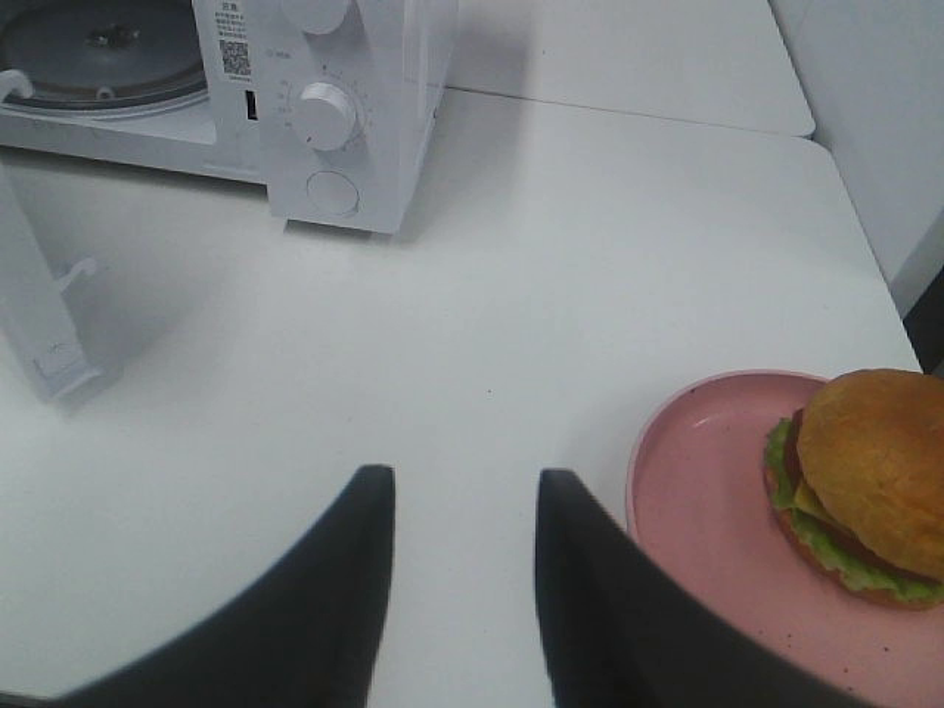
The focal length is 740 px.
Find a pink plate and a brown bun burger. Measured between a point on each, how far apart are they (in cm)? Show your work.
Pink plate: pixel (699, 515), depth ≈ 38.6 cm
Brown bun burger: pixel (853, 468), depth ≈ 32.8 cm
Gap in the image plane ≈ 6.1 cm
Depth gap = 38.6 - 32.8 = 5.8 cm
Distance = sqrt(gap in the image plane^2 + depth gap^2) = sqrt(6.1^2 + 5.8^2) = 8.4 cm
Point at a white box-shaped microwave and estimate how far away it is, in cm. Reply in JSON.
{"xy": [306, 99], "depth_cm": 43.2}
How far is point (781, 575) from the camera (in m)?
0.368
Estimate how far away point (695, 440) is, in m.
0.417
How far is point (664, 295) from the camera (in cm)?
51.0
